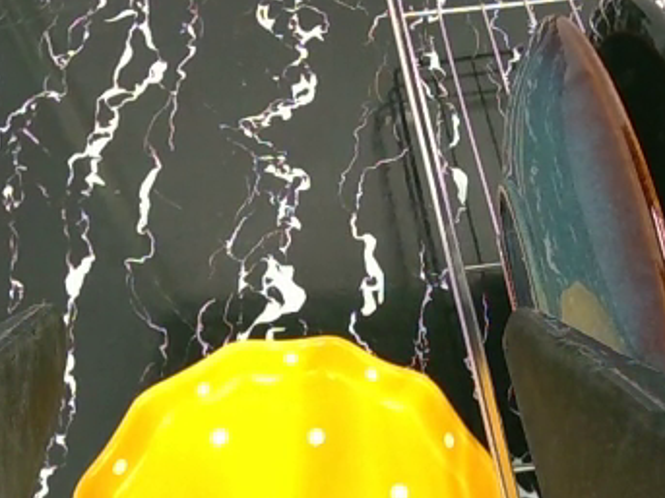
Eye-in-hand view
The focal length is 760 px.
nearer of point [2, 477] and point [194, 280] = Point [2, 477]
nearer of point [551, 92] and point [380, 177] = Point [551, 92]
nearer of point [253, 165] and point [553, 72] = Point [553, 72]
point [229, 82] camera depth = 519 mm
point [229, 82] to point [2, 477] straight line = 432 mm
